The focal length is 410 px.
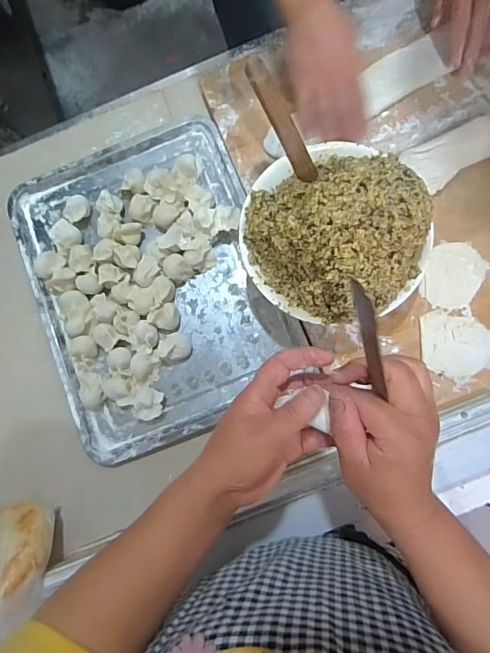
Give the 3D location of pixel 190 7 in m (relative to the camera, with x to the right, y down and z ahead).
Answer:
(-0.198, -1.156, 1.534)

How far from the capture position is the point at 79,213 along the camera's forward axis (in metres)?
0.606

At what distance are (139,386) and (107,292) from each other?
14.0 cm

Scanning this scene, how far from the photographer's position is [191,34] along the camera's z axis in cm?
152.2

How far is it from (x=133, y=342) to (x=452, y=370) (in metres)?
0.421

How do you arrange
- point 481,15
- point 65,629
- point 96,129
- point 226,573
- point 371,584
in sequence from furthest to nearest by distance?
point 96,129
point 481,15
point 226,573
point 371,584
point 65,629

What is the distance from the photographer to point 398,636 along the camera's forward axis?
0.280m

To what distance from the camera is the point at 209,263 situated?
1.955 feet

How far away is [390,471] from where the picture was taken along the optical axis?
289mm

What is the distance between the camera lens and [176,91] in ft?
2.122

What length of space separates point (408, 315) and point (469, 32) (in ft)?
1.203

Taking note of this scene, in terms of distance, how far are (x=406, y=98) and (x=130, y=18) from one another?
1.428m

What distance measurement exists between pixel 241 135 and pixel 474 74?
1.096ft

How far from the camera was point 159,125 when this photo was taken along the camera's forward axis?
2.079ft

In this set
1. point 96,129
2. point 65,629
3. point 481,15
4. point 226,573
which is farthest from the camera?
point 96,129

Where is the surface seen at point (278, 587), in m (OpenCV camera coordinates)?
(0.028, 0.214, 0.334)

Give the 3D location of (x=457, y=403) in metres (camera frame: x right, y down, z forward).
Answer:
(0.265, 0.097, 0.515)

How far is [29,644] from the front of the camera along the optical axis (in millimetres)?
282

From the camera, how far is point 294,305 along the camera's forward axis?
493mm

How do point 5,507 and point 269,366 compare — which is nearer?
point 269,366

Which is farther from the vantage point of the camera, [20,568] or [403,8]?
[403,8]

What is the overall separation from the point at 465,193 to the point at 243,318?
34.3 centimetres

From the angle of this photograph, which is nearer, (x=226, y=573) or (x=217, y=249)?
(x=226, y=573)
